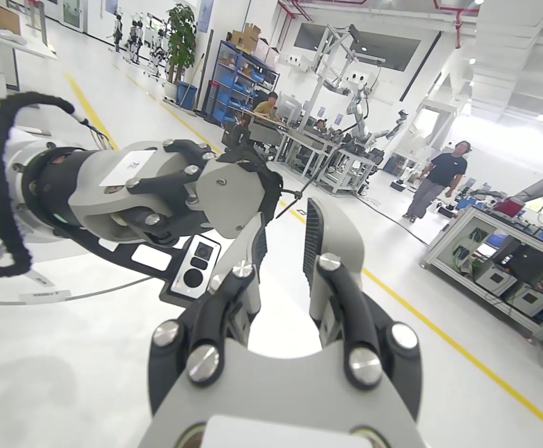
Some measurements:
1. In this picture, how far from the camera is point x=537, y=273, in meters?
I'd estimate 2.198 m.
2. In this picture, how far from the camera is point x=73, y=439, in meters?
I'd estimate 0.234 m.
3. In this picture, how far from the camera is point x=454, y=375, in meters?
I'd estimate 1.414 m.
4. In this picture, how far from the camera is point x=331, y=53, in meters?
I'd estimate 3.538 m.
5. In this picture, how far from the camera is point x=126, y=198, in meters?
I'd estimate 0.127 m.
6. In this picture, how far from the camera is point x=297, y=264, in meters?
I'd estimate 1.812 m.
